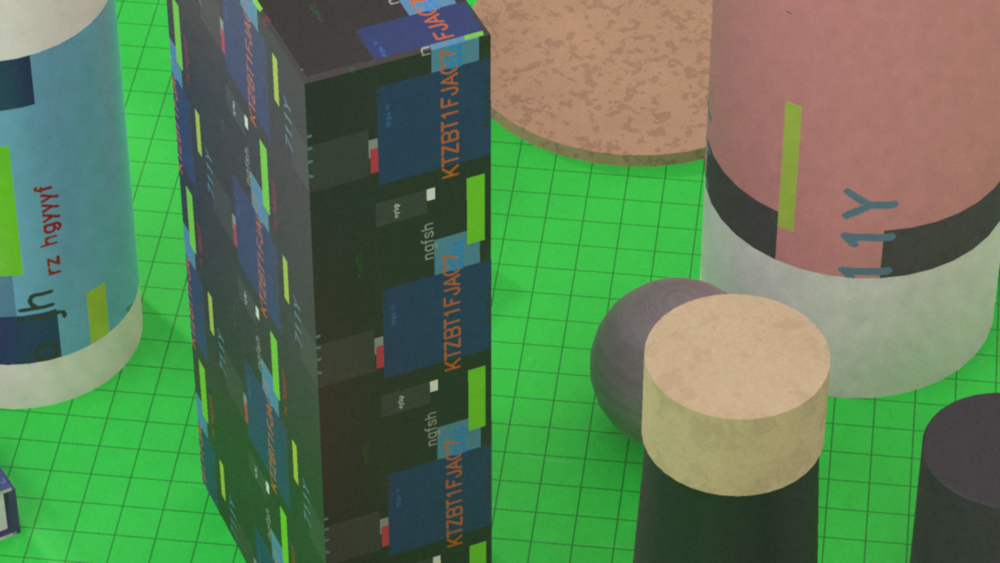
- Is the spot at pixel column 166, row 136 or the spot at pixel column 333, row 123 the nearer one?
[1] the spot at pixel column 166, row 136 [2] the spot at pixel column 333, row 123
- [2]
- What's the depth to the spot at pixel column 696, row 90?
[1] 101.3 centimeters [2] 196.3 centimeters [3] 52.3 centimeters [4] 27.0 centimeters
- [1]
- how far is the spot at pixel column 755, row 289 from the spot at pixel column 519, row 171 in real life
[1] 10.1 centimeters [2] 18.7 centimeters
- [1]
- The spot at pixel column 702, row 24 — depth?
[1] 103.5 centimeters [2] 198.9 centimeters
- [1]
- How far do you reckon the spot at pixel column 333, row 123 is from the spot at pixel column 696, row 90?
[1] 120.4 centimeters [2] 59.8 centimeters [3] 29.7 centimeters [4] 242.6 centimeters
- [3]
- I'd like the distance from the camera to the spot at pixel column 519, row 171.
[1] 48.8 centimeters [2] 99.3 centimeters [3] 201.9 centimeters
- [2]
